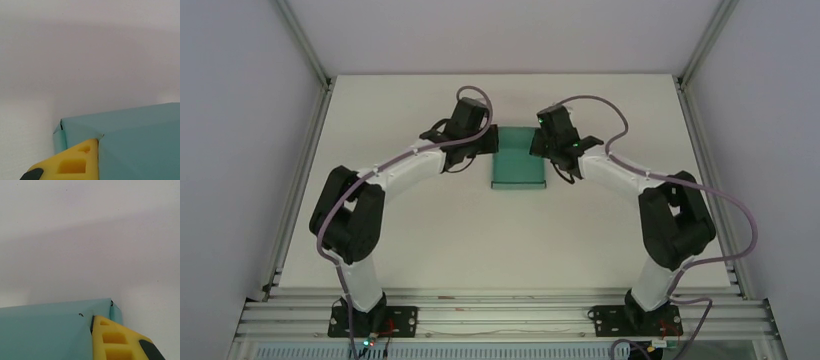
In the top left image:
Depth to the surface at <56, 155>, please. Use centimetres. approx. 7.5 centimetres
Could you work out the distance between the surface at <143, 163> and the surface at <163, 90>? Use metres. approx. 0.225 metres
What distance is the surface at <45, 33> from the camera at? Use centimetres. approx. 22.8 centimetres
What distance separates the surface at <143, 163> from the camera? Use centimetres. approx. 6.7 centimetres
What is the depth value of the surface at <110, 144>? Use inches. approx. 3.3 inches
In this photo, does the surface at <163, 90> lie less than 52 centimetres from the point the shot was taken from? yes
